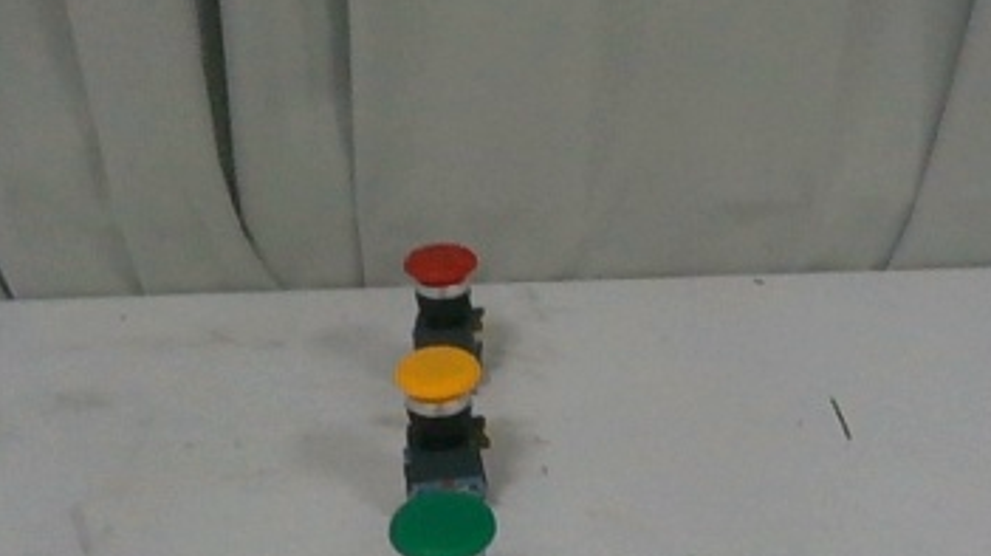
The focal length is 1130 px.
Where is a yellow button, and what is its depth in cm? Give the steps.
Position in the image: (439, 396)
Opposite edges: (396, 375), (481, 375)
Size in pixels = 481 - 396 = 85 px
True size: about 3.7 cm
Depth = focal length * true size / size in pixels = 1130 * 3.7 / 85 = 49.2 cm
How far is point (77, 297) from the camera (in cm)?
73.1
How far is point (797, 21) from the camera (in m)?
0.615
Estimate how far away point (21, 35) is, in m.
0.615
